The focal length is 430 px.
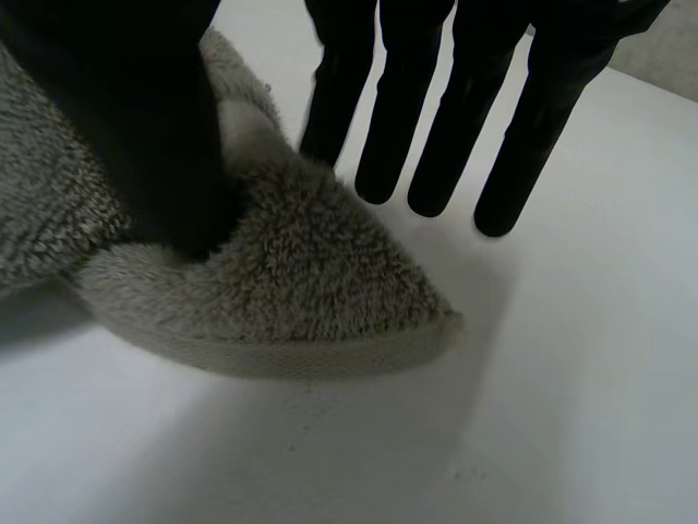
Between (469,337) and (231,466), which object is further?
(469,337)

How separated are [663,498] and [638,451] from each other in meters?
0.013

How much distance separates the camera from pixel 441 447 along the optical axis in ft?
0.406

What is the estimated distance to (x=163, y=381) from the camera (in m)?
0.122

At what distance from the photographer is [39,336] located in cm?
12.4

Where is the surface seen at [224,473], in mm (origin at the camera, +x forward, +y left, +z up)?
(108, 31, -54)

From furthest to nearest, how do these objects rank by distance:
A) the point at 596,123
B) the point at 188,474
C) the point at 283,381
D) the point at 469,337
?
the point at 596,123, the point at 469,337, the point at 283,381, the point at 188,474

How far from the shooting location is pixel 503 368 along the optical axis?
148 millimetres

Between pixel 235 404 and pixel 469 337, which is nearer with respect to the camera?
pixel 235 404

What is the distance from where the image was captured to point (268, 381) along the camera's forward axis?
126 mm

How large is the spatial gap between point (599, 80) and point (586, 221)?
0.305 m

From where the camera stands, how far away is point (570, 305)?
178mm

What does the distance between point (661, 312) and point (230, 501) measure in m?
0.189

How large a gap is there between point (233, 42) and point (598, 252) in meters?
0.263

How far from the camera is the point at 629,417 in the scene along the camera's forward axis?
144 mm

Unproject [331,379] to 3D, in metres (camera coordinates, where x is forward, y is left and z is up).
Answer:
(0.129, 0.004, -0.036)

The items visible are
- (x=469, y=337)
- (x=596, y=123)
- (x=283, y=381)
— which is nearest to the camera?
(x=283, y=381)

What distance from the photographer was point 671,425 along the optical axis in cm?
14.5

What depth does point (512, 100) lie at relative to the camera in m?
0.330

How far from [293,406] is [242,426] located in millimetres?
15

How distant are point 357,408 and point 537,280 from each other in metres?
0.104

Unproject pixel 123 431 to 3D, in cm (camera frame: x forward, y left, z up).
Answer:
(11.1, 5.8, -4.5)

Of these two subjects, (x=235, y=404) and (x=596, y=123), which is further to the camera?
(x=596, y=123)
